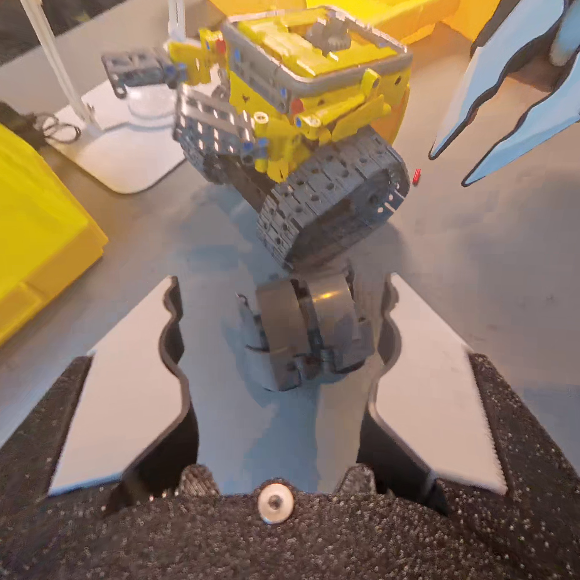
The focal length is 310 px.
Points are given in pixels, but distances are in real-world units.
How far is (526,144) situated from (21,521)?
280 millimetres

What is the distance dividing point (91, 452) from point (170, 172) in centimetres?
30.9

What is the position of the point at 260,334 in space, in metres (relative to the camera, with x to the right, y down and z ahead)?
(-0.018, 0.027, 0.180)

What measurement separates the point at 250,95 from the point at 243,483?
0.795 ft

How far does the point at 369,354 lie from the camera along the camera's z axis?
19.6 cm

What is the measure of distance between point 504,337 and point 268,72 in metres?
0.238

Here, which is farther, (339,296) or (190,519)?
(339,296)

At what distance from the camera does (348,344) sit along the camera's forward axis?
18.5 cm

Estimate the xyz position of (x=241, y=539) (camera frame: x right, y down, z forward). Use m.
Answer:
(-0.008, 0.039, 0.045)

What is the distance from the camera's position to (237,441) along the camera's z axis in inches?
8.02

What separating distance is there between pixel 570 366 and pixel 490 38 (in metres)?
0.222

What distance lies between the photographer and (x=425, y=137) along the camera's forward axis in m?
0.331

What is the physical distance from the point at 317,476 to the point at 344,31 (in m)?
0.283

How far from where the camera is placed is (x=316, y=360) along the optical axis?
18.8 cm

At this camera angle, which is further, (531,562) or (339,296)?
(339,296)

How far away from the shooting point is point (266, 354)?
0.176 m

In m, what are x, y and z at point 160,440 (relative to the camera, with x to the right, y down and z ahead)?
(-0.028, 0.032, 0.063)

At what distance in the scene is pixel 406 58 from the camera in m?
0.198

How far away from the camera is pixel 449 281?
0.255 metres

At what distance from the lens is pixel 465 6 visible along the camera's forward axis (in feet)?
1.265
